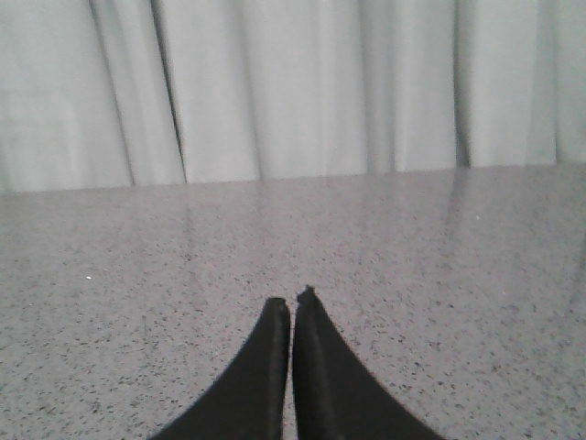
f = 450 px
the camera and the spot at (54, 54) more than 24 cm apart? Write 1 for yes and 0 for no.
1

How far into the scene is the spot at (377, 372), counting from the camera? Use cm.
26.1 cm

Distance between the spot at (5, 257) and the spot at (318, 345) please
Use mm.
442 mm

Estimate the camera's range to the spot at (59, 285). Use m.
0.373 m

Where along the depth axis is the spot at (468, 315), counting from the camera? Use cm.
31.1 cm

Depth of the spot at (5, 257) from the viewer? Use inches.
17.0 in

